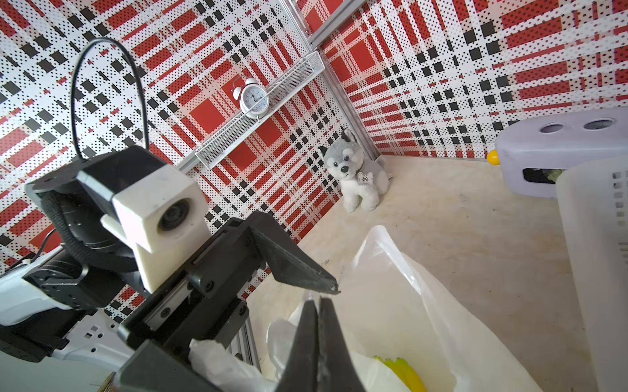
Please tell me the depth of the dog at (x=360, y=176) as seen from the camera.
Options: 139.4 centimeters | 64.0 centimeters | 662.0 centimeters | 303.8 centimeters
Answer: 64.0 centimeters
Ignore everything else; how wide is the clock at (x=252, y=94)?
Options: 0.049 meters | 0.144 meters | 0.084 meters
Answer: 0.084 meters
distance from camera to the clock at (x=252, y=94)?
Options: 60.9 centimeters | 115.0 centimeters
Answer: 60.9 centimeters
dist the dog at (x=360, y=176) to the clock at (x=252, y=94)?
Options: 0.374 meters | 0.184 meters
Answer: 0.374 meters
